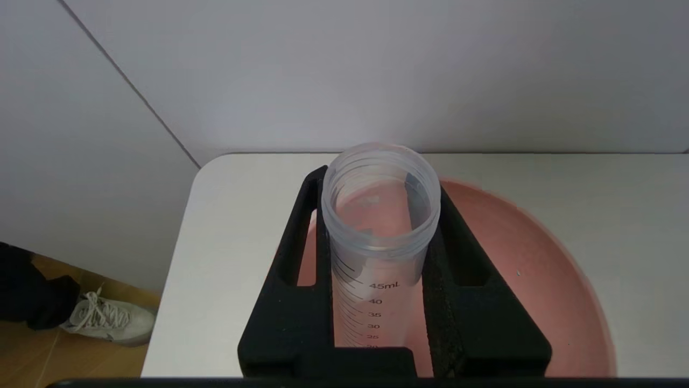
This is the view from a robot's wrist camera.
[INFO] distance between the pink bowl @ (511,258) and point (372,273) (millimetres): 123
[INFO] the pink bowl @ (511,258) depth from viewpoint (millimetres): 188
[INFO] sensor-to-point (16,35) distance (millimetres): 186
[INFO] depth of point (190,342) (millimetres): 237
[INFO] line length point (44,354) to point (16,35) (millimetres): 1153
[INFO] sensor-to-point (39,298) distance (millimetres): 762
[INFO] camera-to-point (382,44) distance (millimetres): 192
